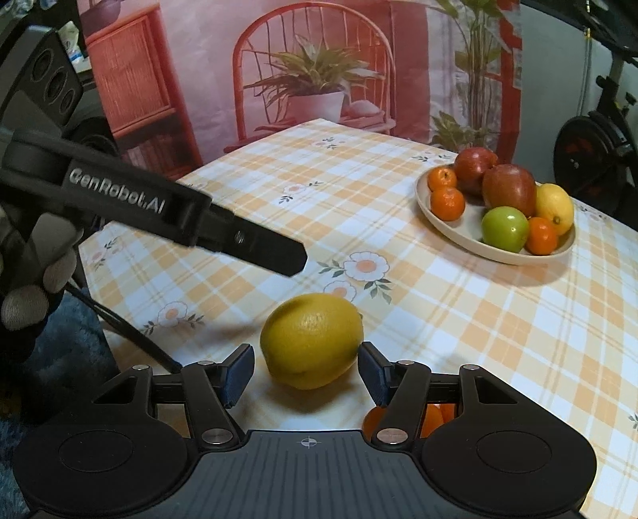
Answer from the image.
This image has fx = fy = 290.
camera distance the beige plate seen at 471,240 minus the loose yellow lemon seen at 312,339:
9.5 cm
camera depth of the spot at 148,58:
48.0 cm
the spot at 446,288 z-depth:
22.7 cm
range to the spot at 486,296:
21.4 cm
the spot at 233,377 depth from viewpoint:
10.4 cm
